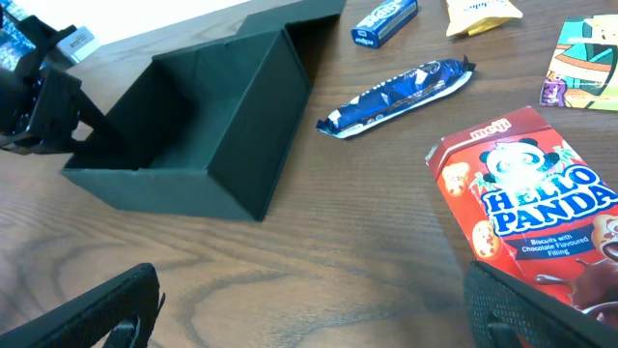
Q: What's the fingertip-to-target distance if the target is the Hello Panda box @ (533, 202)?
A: 14.0 cm
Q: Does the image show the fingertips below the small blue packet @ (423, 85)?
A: Yes
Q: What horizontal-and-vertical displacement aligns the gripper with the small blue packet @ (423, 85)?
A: Right 10.2 cm; up 2.6 cm
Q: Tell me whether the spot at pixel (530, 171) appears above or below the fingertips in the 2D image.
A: Above
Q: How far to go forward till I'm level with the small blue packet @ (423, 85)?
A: 21.2 cm
